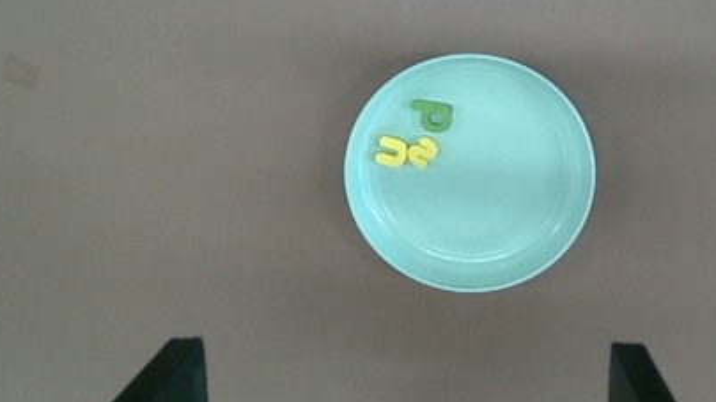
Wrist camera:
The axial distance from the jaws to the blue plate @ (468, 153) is 399 mm.
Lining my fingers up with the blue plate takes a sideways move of 22 mm right.
